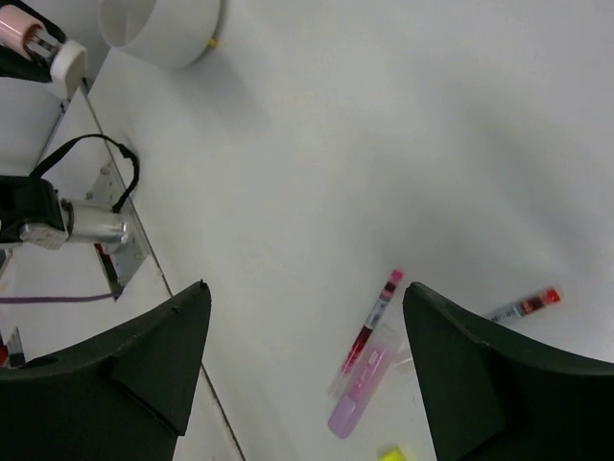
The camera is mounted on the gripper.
- How wide should I open the fingers to get around the pink highlighter at (382, 346)? [cm]
- Approximately 2.4 centimetres
- Work out how long the pink highlighter at (382, 346) is. [cm]
- Approximately 11.5 centimetres
- Depth reading at the pink highlighter at (382, 346)? [cm]
- Approximately 34.0 centimetres
